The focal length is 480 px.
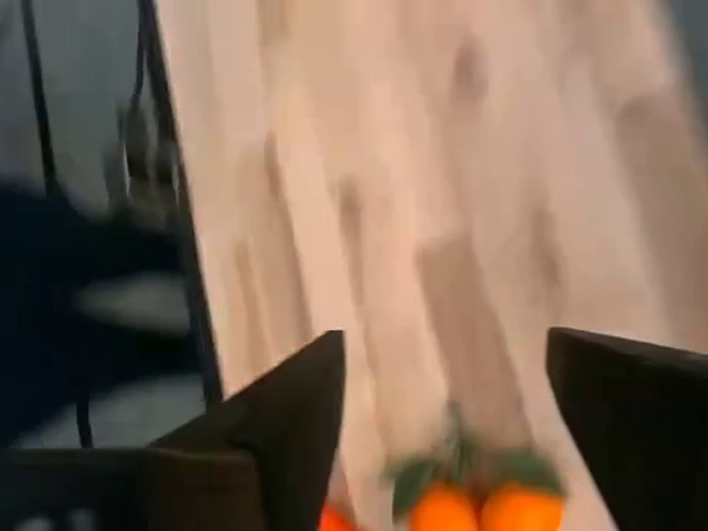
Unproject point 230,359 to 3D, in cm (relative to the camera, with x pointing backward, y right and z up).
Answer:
(-38.2, -9.4, -7.3)

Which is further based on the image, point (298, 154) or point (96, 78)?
point (96, 78)

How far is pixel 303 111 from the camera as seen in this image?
0.35 metres

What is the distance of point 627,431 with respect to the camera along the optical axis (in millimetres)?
75

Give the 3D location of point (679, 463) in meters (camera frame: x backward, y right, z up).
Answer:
(-0.065, 0.048, -0.029)

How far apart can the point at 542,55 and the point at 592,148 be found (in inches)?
2.54

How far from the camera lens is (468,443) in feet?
0.94

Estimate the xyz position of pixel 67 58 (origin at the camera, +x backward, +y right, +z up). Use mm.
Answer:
(-1938, -1092, 795)

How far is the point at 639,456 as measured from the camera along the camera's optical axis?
7.3 cm

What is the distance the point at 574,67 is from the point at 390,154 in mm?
123

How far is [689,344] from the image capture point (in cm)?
22.9

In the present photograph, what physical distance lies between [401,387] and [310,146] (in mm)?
181

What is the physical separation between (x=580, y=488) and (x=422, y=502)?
0.09 metres

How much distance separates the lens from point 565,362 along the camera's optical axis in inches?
3.61

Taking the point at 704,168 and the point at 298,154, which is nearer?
the point at 704,168

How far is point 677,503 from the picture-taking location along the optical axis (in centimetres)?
6.5

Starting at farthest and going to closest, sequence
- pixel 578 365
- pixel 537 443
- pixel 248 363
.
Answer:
pixel 248 363, pixel 537 443, pixel 578 365

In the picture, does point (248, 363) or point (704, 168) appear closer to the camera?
point (704, 168)

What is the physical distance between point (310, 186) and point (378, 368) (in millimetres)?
137

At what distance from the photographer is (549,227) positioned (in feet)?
0.87

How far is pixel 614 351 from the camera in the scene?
0.254 ft

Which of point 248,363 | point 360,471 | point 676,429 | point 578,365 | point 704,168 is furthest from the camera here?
point 248,363
